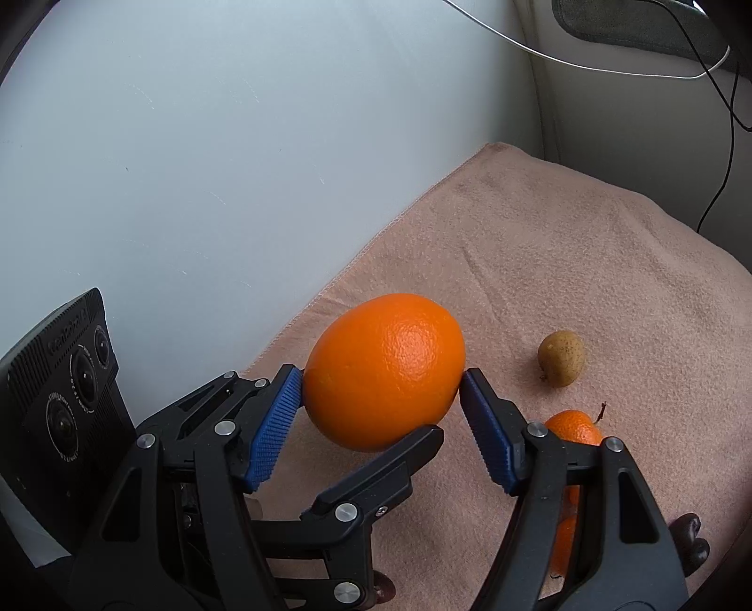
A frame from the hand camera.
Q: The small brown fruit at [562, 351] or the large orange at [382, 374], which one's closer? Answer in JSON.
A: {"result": "large orange"}
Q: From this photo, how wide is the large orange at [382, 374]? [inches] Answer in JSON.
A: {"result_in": 2.8}
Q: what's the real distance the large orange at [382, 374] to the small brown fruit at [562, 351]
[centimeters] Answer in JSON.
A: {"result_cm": 9.4}
